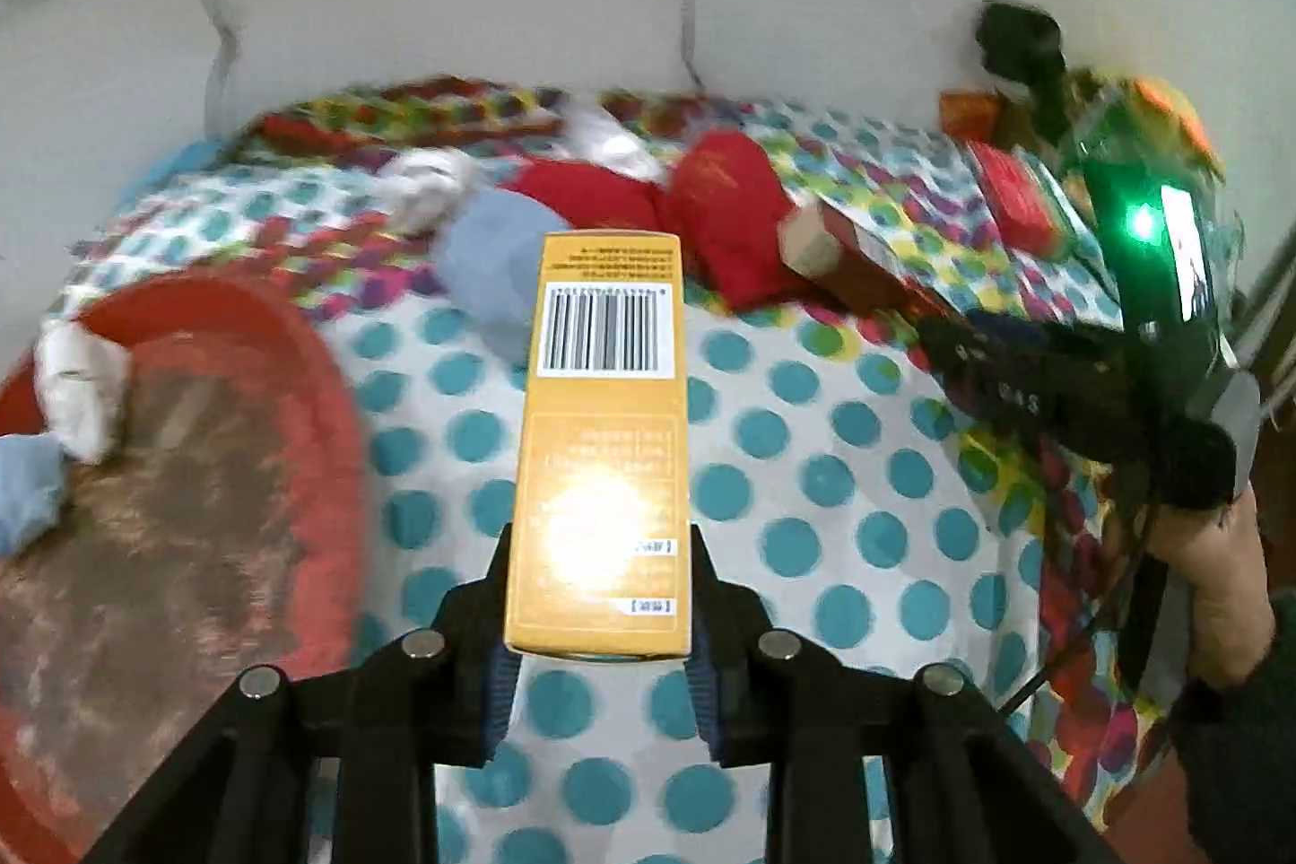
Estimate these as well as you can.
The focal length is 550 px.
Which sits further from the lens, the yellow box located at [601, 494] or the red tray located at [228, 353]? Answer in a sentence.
Of the two, the red tray located at [228, 353] and the yellow box located at [601, 494], the farther is the red tray.
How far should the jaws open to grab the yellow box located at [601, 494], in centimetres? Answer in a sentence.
From the image, the width of the yellow box located at [601, 494] is estimated at 2.8 centimetres.
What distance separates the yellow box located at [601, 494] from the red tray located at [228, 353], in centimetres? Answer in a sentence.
A string stretched from the yellow box located at [601, 494] to the red tray located at [228, 353] would measure 25.9 centimetres.
